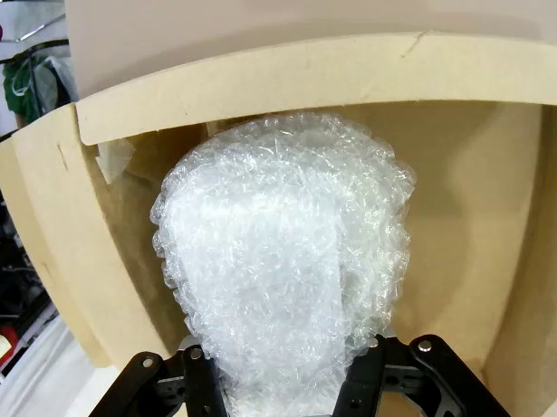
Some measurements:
Question: Is pixel x=24, y=361 farther from the camera than pixel x=162, y=323, or is it the other way around?
Answer: Pixel x=24, y=361, it's more distant.

Question: Compare the depth of pixel x=54, y=7 and pixel x=303, y=178; which is closer to the camera?
Answer: The nearer one is pixel x=303, y=178.

Question: Give me the depth of pixel x=273, y=239.
Answer: About 3.3 in.

Question: Calculate the distance from pixel x=556, y=175 to pixel x=123, y=232.
Answer: The distance is about 7.7 in.

Question: depth of pixel x=556, y=175
Answer: 4.8 in, roughly.

Question: distance camera pixel x=123, y=232
Answer: About 4.3 in from the camera.

